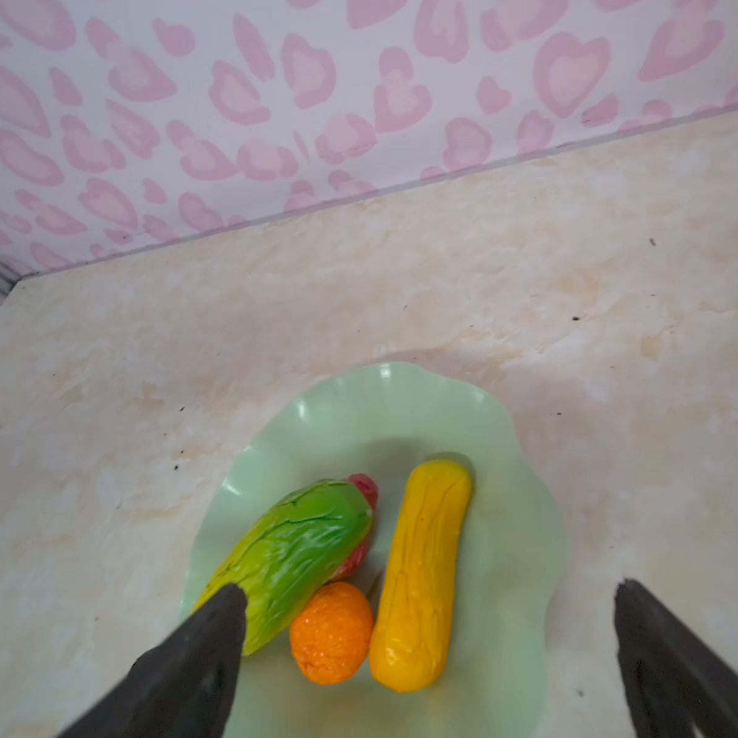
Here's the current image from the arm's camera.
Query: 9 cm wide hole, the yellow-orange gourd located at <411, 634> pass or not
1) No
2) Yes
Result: 2
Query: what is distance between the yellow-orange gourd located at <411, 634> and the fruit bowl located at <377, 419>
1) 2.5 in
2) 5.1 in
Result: 2
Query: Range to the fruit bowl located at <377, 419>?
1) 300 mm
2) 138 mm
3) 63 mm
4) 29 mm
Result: 1
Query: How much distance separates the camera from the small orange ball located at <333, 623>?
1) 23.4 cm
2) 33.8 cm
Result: 1
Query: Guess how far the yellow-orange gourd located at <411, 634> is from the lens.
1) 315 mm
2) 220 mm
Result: 2
